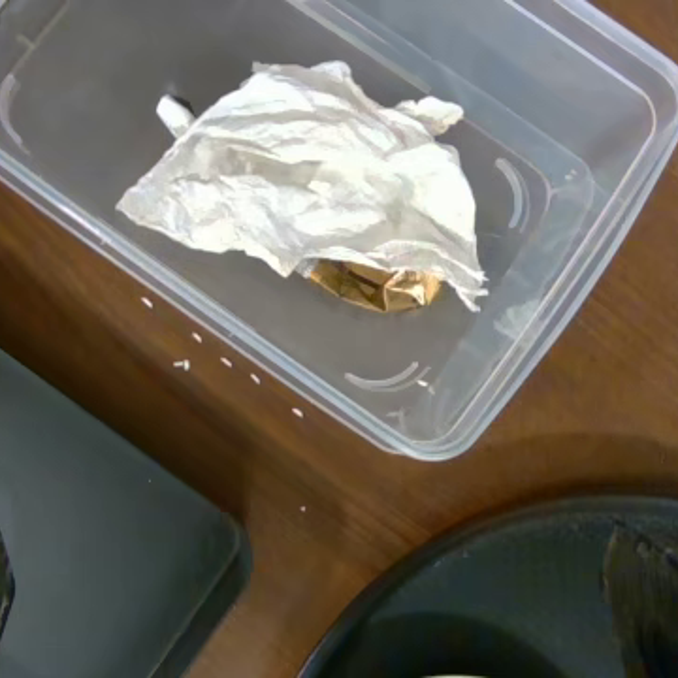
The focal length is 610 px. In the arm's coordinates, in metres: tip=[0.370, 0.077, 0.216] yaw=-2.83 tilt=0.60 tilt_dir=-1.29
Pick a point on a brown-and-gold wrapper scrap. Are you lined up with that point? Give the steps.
Brown-and-gold wrapper scrap: pixel (379, 285)
Where the gripper would land if lowered straight down: (303, 469)
Gap right in the picture ~ 0.035 m
Gap up in the picture ~ 0.090 m
Picture right, in the arm's axes = (cos(yaw), sin(yaw)) = (cos(-2.83), sin(-2.83)) = (-0.952, -0.307)
Picture up, in the arm's axes = (-sin(yaw), cos(yaw)) = (0.307, -0.952)
Move = gap right * picture right + gap up * picture up = 0.035 * (-0.952, -0.307) + 0.090 * (0.307, -0.952) = (-0.006, -0.096) m
Goal = tip + move = (0.370, 0.077) + (-0.006, -0.096) = (0.364, -0.019) m
Distance to move = sqrt((-0.006)**2 + (-0.096)**2) = 0.096 m
Lined up (within 0.02 m)? 0.096 >= 0.02, so no
